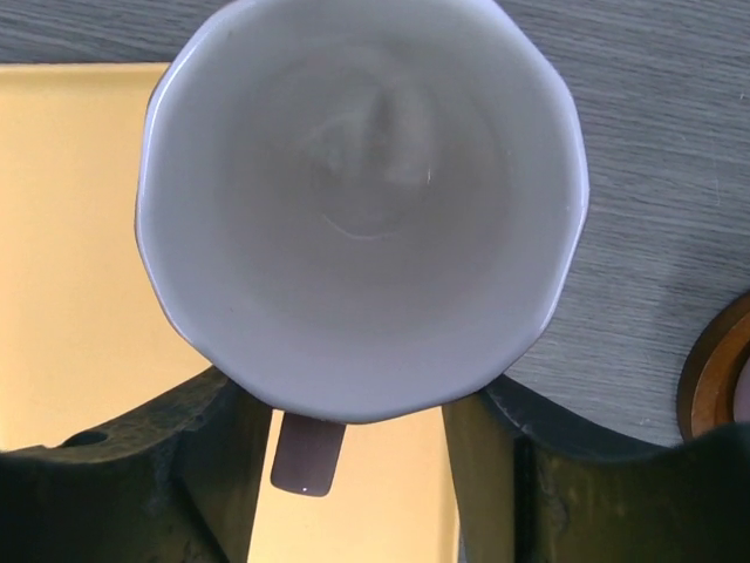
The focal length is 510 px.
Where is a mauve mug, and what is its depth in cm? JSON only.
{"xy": [363, 188], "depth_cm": 11.6}
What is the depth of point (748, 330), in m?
0.20
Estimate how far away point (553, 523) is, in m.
0.06
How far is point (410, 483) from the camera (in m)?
0.24
